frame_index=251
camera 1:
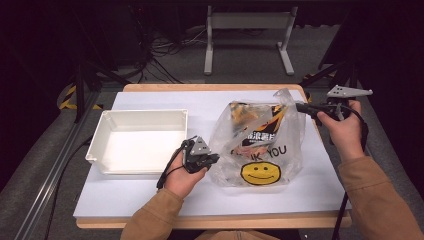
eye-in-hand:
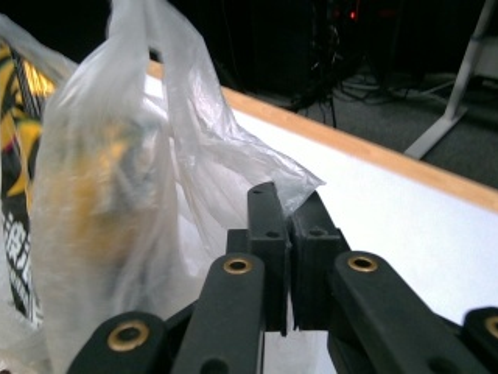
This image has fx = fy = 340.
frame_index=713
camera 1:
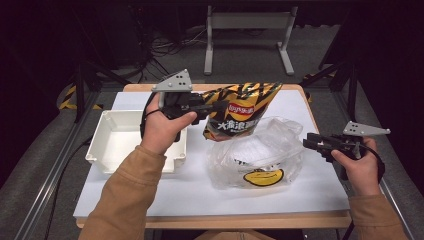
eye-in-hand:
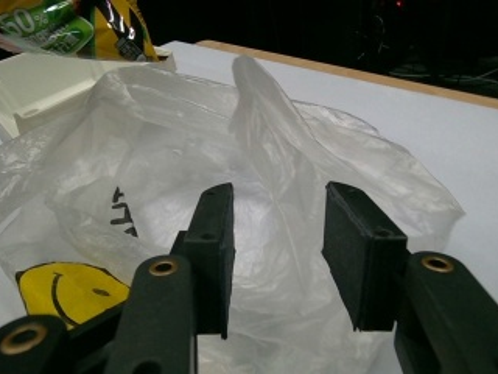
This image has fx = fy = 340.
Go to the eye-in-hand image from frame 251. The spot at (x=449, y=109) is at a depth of 1.5m.
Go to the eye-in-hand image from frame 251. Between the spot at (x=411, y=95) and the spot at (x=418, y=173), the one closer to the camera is the spot at (x=418, y=173).
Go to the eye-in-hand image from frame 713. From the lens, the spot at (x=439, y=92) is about 0.4m away.
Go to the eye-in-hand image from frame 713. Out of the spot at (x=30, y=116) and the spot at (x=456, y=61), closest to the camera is the spot at (x=30, y=116).
